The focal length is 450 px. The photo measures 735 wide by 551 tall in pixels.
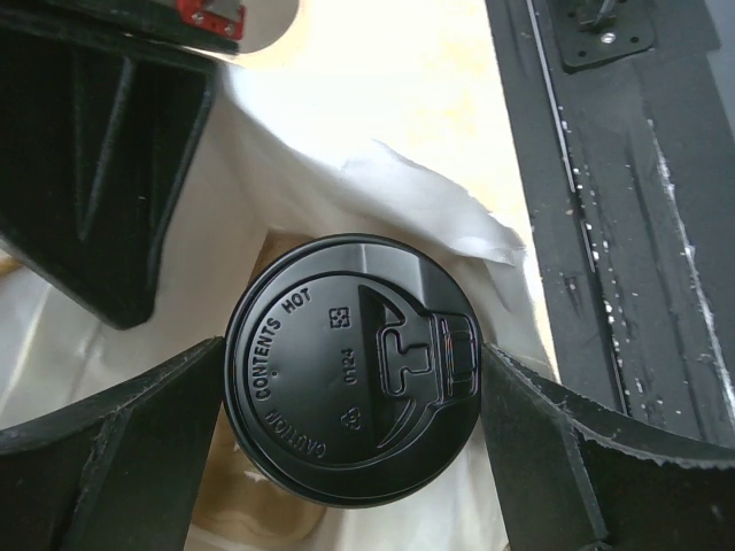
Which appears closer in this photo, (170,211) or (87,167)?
(87,167)

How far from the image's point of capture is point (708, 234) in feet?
1.05

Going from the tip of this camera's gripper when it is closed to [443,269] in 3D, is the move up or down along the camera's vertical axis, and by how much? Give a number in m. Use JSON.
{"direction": "up", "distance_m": 0.028}

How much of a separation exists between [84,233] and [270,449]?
7.8 cm

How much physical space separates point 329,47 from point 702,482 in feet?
1.61

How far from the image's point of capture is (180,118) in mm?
115

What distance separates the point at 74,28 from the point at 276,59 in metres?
0.43

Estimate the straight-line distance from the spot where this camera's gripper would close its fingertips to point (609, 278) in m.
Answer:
0.27

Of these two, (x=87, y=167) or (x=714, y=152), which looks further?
(x=714, y=152)

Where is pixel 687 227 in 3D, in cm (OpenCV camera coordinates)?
(23.0, -3.8, 32.6)

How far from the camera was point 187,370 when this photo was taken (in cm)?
11.6

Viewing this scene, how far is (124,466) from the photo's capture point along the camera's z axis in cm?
8.6

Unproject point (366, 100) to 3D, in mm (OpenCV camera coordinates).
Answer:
(-8, -172, 430)

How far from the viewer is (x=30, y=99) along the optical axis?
90 mm

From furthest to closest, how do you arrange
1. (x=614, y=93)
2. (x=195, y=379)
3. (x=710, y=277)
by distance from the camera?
(x=614, y=93) > (x=710, y=277) > (x=195, y=379)

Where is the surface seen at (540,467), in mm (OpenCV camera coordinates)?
(35, 40, 93)

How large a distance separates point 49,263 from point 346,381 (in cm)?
8.4

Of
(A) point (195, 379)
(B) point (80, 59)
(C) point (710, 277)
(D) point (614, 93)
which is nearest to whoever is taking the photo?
(B) point (80, 59)

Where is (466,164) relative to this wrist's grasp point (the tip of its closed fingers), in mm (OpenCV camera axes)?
(88, -124, 241)

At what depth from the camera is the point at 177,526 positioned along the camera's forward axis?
0.360 ft

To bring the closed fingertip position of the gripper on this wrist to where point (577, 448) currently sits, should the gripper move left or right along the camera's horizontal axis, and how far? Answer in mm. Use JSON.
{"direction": "right", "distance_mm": 43}

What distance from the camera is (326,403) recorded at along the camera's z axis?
137 mm

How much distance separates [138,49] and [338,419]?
0.356ft

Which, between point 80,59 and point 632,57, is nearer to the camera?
point 80,59

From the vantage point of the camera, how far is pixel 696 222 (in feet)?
1.07

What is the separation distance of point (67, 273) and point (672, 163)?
39.0 cm

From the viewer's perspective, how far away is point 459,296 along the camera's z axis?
0.475 feet
